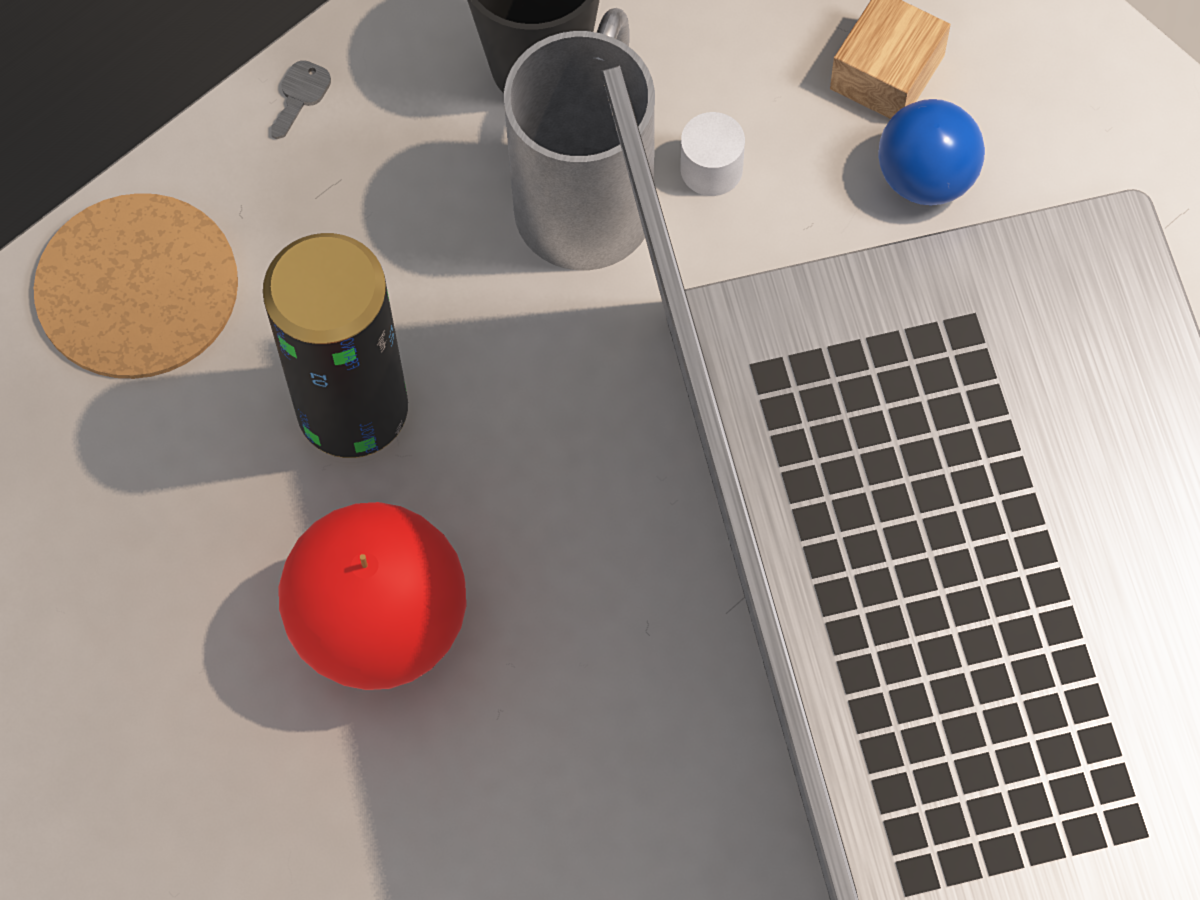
### Compute the depth of pixel (996,793) in camera coordinates.
1. 2.5 feet 2. 6.4 feet 3. 1.5 feet 4. 4.0 feet
4.

### Depth of pixel (703,465) from the viewer?
1. 2.9 feet 2. 4.2 feet
2.

### Please tell me the depth of the laptop near (966,542) as seen from the camera.
1. 0.9 feet 2. 1.9 feet 3. 4.1 feet 4. 0.4 feet
3.

### How far are pixel (299,12) and the coaster near (135,286) from each other?
1. 1.3 feet 2. 2.4 feet 3. 4.4 feet 4. 8.0 feet
2.

### Check whether the distance from the camera to the ball near (931,152) exceeds 10 feet.
1. No 2. Yes
1.

### Camera-to-pixel (173,31) range?
1. 6.3 feet 2. 3.0 feet 3. 1.4 feet 4. 0.7 feet
1.

